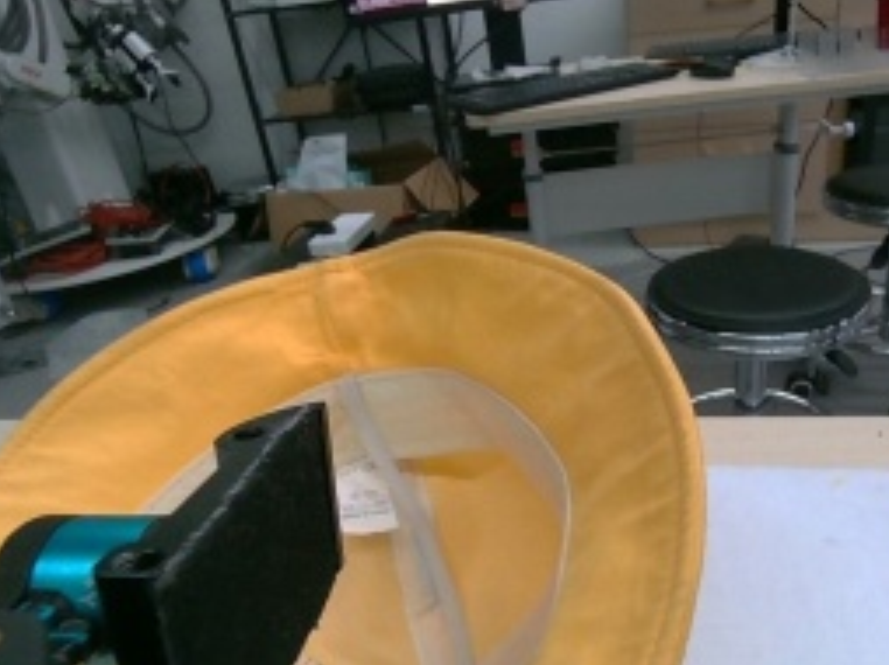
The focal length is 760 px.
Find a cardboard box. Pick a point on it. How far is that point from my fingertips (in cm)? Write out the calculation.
Where the fingertips would meet: at (613, 459), depth ≈ 11.2 cm
Cardboard box: at (414, 180), depth ≈ 253.1 cm
Forward = object depth − fingertip depth = 253.1 − 11.2 = 241.9 cm
Right of the fingertips ≈ -47.1 cm
Down from the fingertips ≈ -78.8 cm
Straight-line distance = √(forward² + right² + down²) = √(241.9² + (-47.1)² + (-78.8)²) = 258.7 cm
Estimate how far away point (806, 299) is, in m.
1.05
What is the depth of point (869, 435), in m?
0.38
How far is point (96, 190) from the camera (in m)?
2.75
